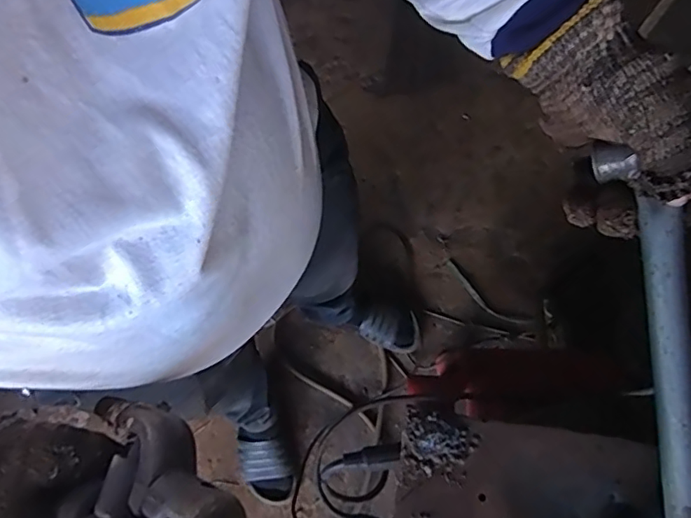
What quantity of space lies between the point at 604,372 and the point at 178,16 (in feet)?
3.663

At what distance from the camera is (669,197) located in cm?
31.9

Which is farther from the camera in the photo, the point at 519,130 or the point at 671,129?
the point at 519,130

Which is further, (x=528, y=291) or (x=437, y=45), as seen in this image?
(x=437, y=45)

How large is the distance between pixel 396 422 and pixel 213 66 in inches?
40.99

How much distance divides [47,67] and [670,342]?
34.4cm

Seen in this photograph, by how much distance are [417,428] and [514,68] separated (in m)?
0.247

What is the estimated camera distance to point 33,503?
310 millimetres

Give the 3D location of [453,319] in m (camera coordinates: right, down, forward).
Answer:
(0.239, 0.132, 1.222)

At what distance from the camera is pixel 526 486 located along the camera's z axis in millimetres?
347

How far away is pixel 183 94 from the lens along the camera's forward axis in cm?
21.7

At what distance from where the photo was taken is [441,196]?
1322 millimetres

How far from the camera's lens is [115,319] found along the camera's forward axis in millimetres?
244

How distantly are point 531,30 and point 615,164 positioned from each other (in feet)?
0.340

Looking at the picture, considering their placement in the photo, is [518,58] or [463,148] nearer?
[518,58]

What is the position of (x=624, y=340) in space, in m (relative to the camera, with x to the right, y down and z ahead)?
(0.570, 0.165, 1.119)

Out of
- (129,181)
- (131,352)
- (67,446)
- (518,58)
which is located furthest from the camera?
(518,58)

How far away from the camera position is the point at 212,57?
0.216 meters

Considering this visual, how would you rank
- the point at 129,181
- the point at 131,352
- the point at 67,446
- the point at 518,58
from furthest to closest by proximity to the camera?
the point at 518,58 > the point at 67,446 > the point at 131,352 > the point at 129,181

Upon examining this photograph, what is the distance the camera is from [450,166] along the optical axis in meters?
1.343

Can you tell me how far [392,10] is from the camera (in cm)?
145.0

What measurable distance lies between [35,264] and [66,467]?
6.57 inches

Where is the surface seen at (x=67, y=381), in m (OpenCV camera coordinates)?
(-0.139, 0.061, 0.291)
